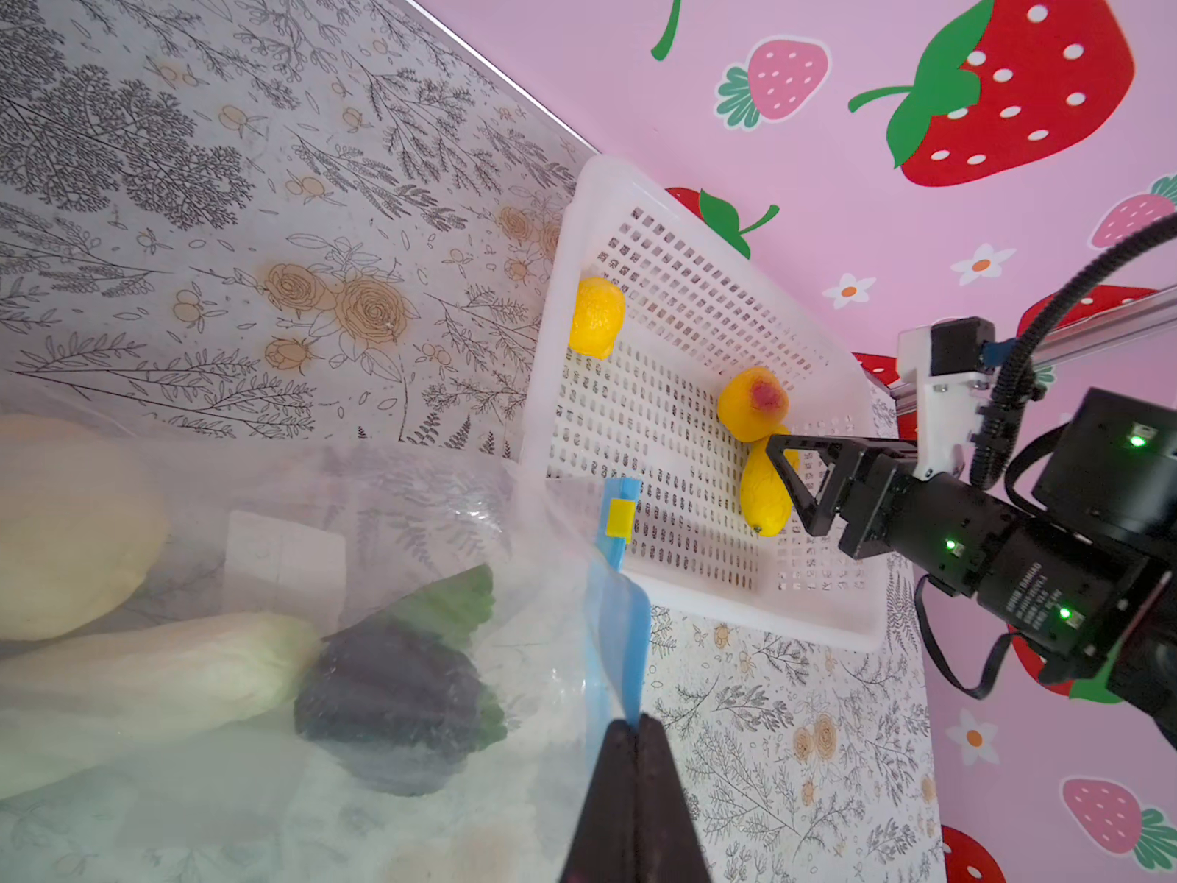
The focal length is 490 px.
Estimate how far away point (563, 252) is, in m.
0.283
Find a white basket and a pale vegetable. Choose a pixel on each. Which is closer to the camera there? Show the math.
White basket: at (620, 415), depth ≈ 41.8 cm
Pale vegetable: at (115, 678), depth ≈ 16.8 cm
Compare the depths: 16.8 < 41.8
Closer to the camera: pale vegetable
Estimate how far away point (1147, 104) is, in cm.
43.5
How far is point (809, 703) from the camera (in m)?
0.502
